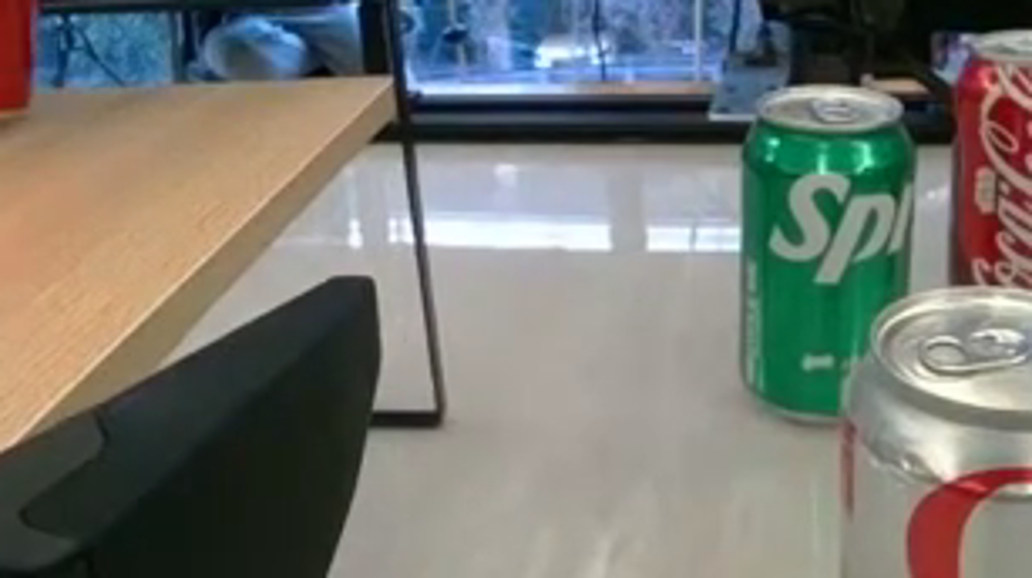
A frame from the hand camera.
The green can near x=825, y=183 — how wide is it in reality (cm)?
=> About 6 cm.
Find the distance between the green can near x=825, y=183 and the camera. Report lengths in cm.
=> Estimated at 38 cm.
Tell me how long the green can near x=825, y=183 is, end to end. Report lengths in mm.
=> Roughly 125 mm.
